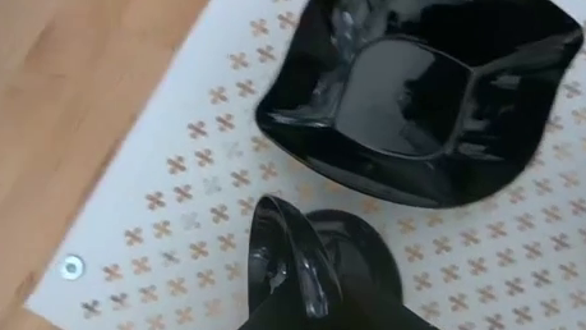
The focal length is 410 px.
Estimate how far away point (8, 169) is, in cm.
29.2
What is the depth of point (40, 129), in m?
0.295
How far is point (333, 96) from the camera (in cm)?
14.0
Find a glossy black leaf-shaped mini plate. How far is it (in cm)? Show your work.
Position in the image: (464, 46)
Edges: (299, 26), (541, 132)
Span in the image = √((541 − 299)² + (132 − 26)²) = 264 px
Actual span ≈ 8.7 cm
Distance = focal length × actual span / span in the image = 410 × 8.7 / 264 = 13.5 cm
